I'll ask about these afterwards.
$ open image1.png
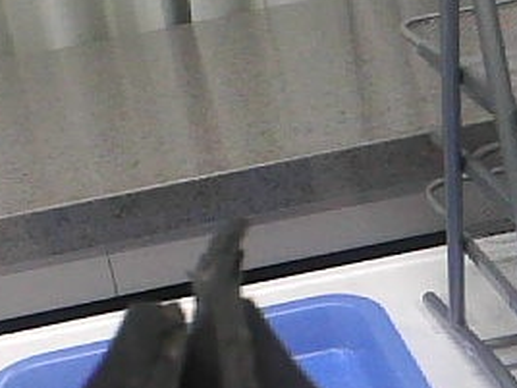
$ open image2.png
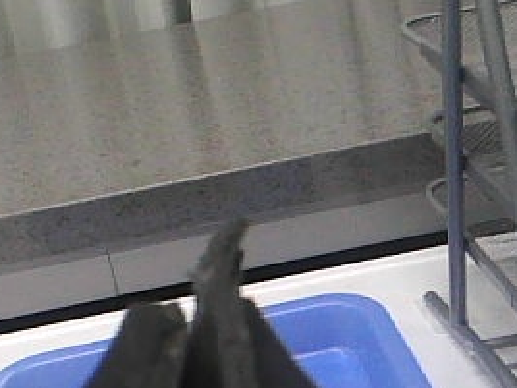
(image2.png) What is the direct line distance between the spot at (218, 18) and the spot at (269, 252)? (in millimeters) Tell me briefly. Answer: That's roughly 593 mm.
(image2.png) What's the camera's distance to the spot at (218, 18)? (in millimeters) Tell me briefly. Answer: Approximately 1264 mm.
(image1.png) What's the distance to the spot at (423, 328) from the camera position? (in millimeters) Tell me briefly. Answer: It's roughly 644 mm from the lens.
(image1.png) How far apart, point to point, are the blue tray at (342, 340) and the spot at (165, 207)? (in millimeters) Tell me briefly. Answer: ~173 mm
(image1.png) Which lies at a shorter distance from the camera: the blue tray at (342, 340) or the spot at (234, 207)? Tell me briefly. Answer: The blue tray at (342, 340) sits closer.
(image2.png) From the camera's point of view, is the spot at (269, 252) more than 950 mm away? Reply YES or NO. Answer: NO
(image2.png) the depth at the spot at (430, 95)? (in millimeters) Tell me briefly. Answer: Its depth is about 799 mm.
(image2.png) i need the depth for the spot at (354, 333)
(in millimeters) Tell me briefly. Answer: Maybe 618 mm.
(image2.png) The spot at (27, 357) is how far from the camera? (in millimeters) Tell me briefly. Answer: I'd say 624 mm.
